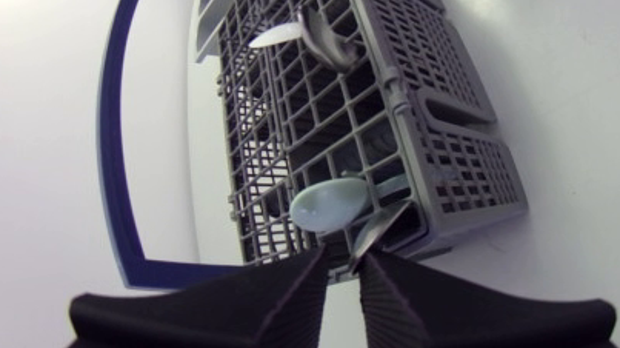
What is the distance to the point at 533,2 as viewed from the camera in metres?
0.18

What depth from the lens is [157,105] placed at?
0.72 meters

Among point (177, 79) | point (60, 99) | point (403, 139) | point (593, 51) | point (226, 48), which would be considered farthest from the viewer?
point (177, 79)

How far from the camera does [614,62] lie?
0.450 ft

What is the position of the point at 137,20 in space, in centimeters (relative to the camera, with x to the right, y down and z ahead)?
(-45.2, -38.4, 75.8)

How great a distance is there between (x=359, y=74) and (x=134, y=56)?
2.524ft

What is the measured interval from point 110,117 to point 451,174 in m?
0.14

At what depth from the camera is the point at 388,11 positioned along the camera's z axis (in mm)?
156

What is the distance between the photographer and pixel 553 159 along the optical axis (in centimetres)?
17.3

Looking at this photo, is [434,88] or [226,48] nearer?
[434,88]

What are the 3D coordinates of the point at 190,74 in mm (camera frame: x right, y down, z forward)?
(-282, -226, 754)

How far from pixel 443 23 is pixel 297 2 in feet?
0.33

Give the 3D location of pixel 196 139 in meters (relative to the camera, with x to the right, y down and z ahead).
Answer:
(-0.232, -0.068, 0.680)

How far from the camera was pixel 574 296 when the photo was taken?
15.5cm

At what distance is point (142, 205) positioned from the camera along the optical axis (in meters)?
0.63

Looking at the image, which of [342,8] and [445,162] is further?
[342,8]

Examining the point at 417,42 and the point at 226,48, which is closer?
the point at 417,42

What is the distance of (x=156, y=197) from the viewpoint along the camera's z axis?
0.65m

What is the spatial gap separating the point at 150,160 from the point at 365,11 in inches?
25.27

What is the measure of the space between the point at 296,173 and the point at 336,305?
0.21m

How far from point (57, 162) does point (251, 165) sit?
0.56m

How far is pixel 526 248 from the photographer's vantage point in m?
0.18

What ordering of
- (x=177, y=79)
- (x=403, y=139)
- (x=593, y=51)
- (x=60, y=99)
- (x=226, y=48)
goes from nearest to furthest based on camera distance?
(x=403, y=139) < (x=593, y=51) < (x=226, y=48) < (x=60, y=99) < (x=177, y=79)
